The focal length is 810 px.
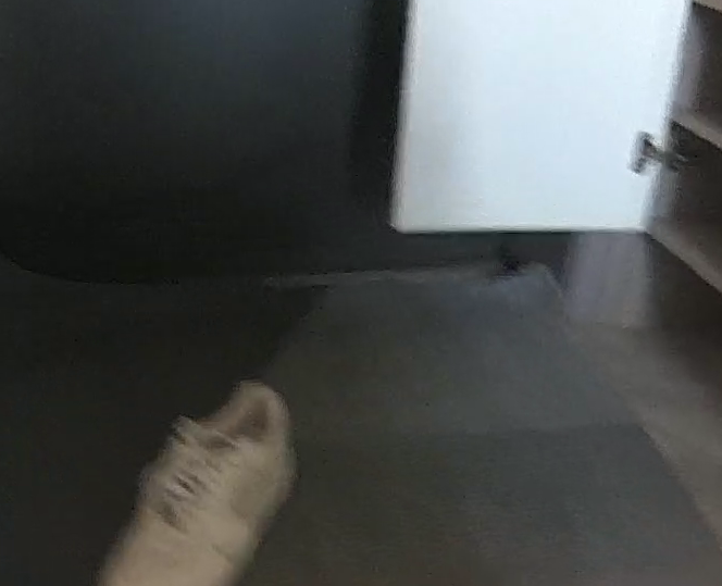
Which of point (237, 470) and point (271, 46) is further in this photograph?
point (271, 46)

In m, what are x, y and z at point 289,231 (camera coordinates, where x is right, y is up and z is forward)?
(-0.111, 0.098, 1.271)

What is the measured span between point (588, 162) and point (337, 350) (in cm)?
44.1

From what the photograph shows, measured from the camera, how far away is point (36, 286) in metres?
1.205

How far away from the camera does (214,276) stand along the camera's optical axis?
126.8cm

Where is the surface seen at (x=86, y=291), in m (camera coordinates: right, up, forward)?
(-0.421, 0.010, 1.201)

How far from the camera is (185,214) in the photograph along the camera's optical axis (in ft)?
4.030

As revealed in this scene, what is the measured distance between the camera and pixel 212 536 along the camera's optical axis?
28.49 inches

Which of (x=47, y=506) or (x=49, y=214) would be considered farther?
(x=49, y=214)

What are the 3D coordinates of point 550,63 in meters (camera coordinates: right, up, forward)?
(0.248, 0.309, 1.027)

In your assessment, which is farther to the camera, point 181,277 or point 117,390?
point 181,277

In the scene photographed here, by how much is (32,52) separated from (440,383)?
2.448 ft

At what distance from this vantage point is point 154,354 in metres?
1.064

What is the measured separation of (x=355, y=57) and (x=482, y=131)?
235 mm

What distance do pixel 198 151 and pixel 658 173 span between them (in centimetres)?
67.5

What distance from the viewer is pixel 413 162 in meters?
1.066

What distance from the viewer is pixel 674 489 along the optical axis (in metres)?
0.911

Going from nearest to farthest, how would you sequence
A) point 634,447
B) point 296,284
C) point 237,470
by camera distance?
point 237,470, point 634,447, point 296,284

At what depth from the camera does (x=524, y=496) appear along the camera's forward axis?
884mm

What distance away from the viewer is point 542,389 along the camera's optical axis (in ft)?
3.496

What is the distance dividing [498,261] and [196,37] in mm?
606

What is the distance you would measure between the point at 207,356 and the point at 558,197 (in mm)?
534

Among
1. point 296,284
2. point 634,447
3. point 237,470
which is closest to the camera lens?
point 237,470
